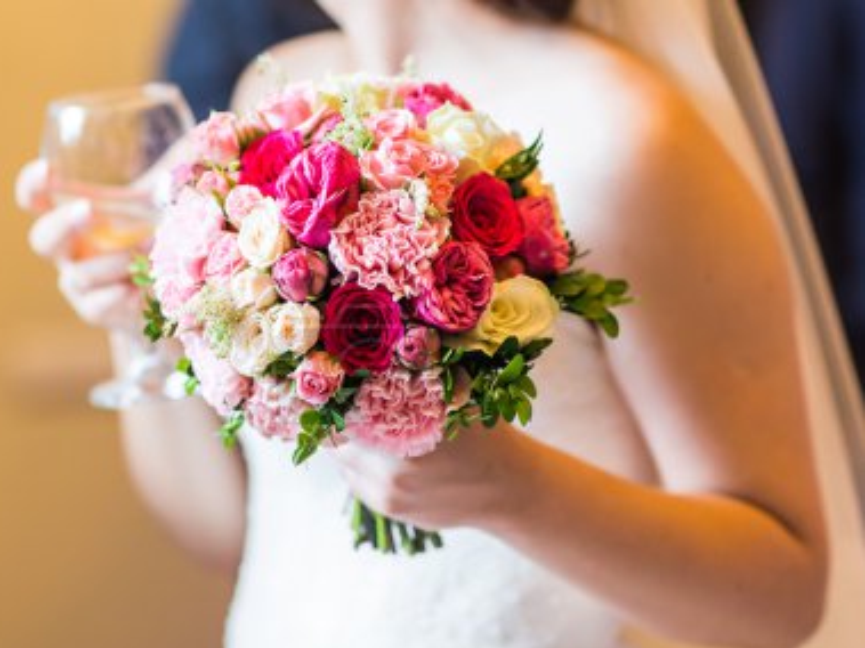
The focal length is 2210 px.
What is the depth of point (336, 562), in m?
1.54
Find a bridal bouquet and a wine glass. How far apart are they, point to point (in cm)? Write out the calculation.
Bridal bouquet: at (364, 272), depth ≈ 117.0 cm
Wine glass: at (117, 195), depth ≈ 148.0 cm
Difference in the image plane ≈ 17.4 cm
Depth difference = 148.0 − 117.0 = 31.0 cm
Distance = √(difference in the image plane² + depth difference²) = √(17.4² + 31.0²) = 35.5 cm
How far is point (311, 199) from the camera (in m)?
1.19
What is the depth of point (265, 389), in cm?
119.6
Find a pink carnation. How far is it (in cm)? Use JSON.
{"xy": [389, 243], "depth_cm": 117.2}
